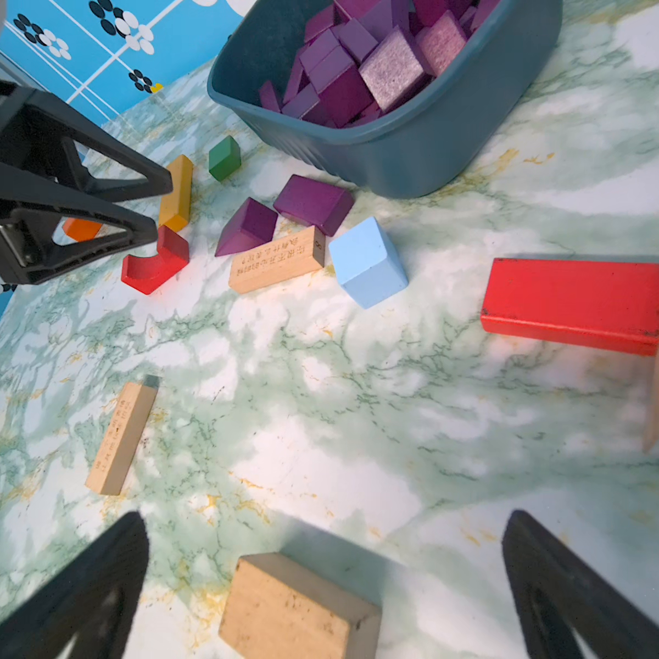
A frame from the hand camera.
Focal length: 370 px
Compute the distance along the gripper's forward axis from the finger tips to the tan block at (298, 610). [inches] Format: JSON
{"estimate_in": 0.7}
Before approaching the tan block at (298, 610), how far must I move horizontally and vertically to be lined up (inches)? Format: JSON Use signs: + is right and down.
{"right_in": -0.3, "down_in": 2.6}
